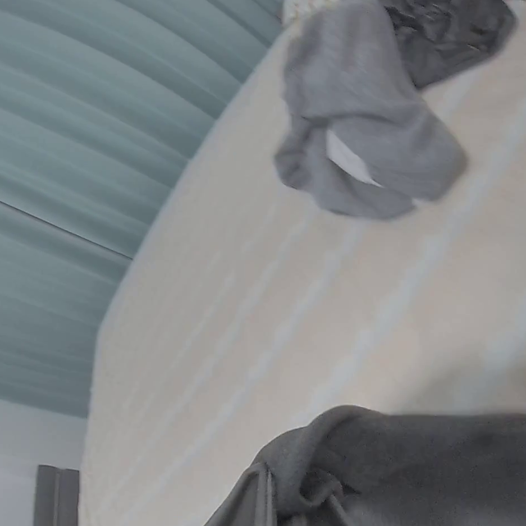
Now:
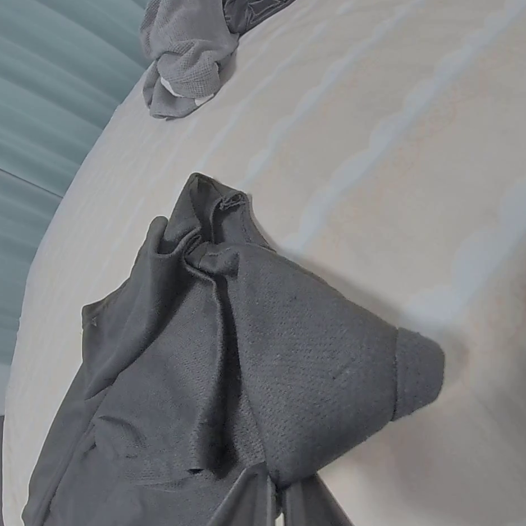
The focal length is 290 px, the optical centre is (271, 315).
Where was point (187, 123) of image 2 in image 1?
[411, 233]
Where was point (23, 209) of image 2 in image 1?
[86, 268]
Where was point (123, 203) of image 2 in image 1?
[284, 339]
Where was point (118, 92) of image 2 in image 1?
[183, 144]
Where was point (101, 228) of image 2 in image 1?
[238, 360]
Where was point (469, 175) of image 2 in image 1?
out of view
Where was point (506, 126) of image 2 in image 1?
out of view
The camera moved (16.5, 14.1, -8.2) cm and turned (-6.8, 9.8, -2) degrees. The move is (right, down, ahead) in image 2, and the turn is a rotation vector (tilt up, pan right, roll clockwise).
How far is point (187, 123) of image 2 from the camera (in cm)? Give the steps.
Same point in image 1: (411, 233)
Lens distortion: too large to triangulate
Depth ≈ 29.3 cm
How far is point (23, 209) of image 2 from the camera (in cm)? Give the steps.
Same point in image 1: (86, 268)
Lens distortion: too large to triangulate
Depth ≈ 121.6 cm
